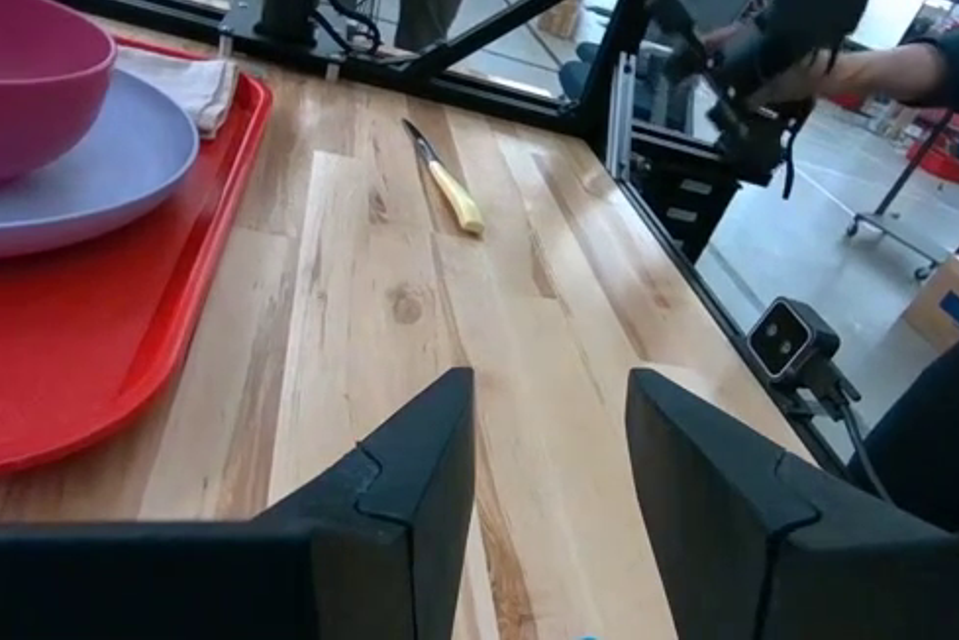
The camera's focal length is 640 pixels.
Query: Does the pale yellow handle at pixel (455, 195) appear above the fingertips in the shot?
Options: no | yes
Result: yes
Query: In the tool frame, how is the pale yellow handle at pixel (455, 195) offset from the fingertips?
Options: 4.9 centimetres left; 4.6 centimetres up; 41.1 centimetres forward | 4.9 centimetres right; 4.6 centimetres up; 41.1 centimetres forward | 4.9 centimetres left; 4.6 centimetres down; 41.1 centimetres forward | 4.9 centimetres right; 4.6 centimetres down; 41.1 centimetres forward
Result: 4.9 centimetres left; 4.6 centimetres down; 41.1 centimetres forward
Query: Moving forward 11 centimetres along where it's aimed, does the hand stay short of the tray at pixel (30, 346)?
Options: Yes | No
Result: Yes
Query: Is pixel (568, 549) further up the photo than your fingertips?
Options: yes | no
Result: no
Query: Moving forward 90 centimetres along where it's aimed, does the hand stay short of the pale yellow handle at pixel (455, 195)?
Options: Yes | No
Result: No
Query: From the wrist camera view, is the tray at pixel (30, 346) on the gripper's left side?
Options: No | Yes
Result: Yes
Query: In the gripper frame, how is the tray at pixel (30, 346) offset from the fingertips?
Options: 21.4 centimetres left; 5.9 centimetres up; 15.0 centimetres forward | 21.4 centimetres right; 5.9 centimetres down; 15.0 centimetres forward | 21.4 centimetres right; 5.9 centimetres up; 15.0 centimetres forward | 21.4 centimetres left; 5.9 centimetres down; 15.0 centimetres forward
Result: 21.4 centimetres left; 5.9 centimetres down; 15.0 centimetres forward
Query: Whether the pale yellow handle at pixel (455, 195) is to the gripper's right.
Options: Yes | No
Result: No
